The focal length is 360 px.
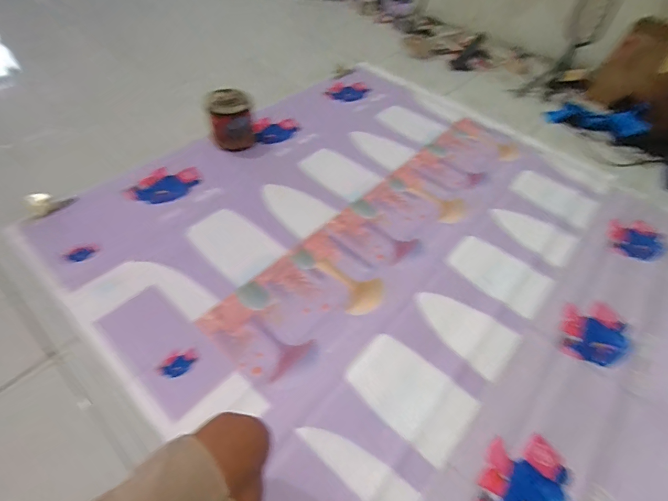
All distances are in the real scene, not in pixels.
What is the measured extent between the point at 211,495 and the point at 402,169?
3.379 feet

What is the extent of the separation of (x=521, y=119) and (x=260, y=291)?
1360 millimetres

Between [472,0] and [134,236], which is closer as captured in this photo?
[134,236]

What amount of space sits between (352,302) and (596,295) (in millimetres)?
662

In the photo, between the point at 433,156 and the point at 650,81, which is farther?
the point at 650,81

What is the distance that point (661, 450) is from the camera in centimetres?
70.2

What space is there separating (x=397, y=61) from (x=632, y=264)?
1.26m

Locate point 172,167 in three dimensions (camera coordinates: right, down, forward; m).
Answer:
(-0.498, -0.256, 1.106)

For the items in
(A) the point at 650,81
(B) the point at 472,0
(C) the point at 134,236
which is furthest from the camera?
(B) the point at 472,0

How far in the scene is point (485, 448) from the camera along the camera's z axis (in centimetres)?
70.7

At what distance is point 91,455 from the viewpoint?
0.66 metres

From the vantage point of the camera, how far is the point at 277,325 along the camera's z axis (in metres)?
0.84

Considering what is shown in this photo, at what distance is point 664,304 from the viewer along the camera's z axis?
928 mm

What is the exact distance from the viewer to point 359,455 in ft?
2.27

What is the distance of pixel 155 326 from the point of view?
0.80 meters

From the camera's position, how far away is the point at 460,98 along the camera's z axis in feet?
5.29

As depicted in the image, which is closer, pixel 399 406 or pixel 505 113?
pixel 399 406

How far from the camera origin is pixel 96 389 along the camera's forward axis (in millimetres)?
722

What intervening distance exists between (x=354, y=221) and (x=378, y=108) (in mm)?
720

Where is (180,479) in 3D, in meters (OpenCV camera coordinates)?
(-0.185, 0.275, 0.432)

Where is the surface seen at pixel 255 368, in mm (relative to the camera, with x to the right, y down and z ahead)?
(-170, 256, 778)

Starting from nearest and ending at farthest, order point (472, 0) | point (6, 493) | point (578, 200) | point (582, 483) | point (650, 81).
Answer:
point (6, 493) → point (582, 483) → point (578, 200) → point (650, 81) → point (472, 0)

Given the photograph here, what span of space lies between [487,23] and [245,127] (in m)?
1.52
